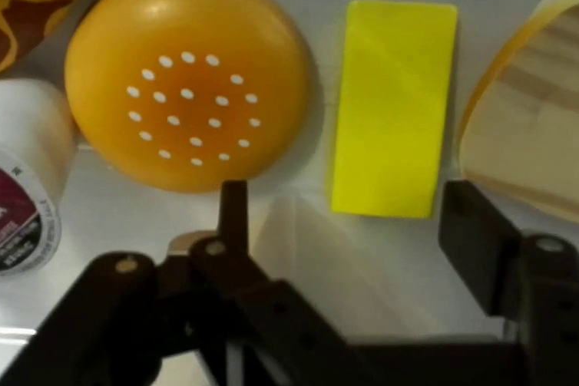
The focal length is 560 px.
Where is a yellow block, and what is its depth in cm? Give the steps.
Location: (399, 32)
Opposite edges: (383, 215), (403, 2)
Span in pixels = √((403 - 383)² + (215 - 2)²) = 214 px
Real span ≈ 6.2 cm
Depth = focal length · real span / span in pixels = 560 · 6.2 / 214 = 16.2 cm
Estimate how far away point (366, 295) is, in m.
0.225
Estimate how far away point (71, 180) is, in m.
0.202
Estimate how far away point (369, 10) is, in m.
0.153
